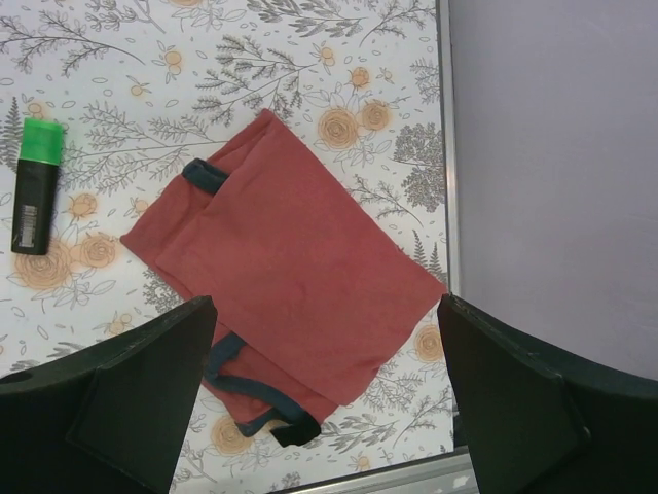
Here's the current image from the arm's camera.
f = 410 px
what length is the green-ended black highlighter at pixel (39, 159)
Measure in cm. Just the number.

10.3

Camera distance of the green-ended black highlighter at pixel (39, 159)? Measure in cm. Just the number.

30.8

